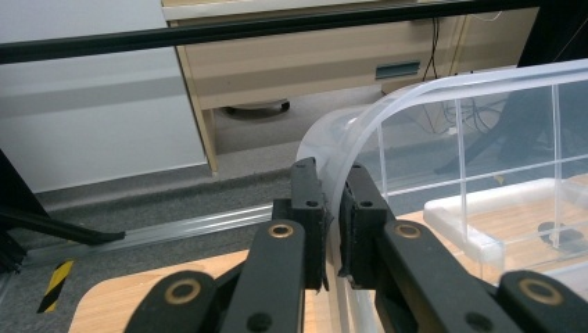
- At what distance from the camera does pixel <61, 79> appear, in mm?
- about 1003 millimetres
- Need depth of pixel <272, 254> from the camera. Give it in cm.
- about 6.3 centimetres
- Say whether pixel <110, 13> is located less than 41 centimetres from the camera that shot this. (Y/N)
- N
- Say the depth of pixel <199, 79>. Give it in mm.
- about 1141 millimetres
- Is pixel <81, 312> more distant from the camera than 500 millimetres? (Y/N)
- N
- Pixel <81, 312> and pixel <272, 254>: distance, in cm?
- about 34.9 centimetres
